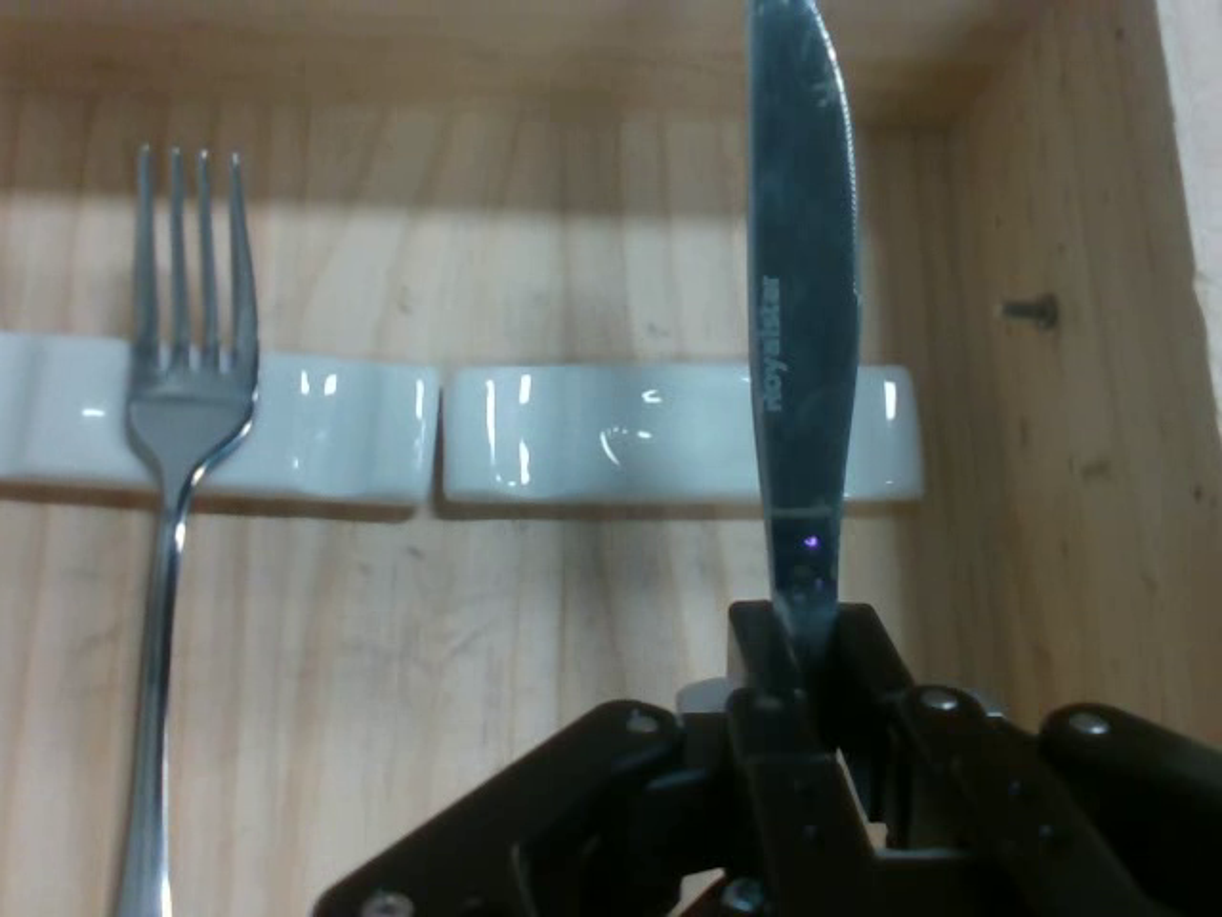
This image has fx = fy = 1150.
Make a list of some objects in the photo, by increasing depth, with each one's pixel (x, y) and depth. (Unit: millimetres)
metal screw: [1053, 839], 103 mm
metal screw: [1083, 721], 133 mm
metal screw: [640, 723], 134 mm
metal screw: [942, 700], 137 mm
metal screw: [1043, 312], 256 mm
silver fork: [188, 411], 256 mm
white ceramic cutlery rest: [325, 428], 262 mm
white ceramic cutlery rest: [661, 432], 270 mm

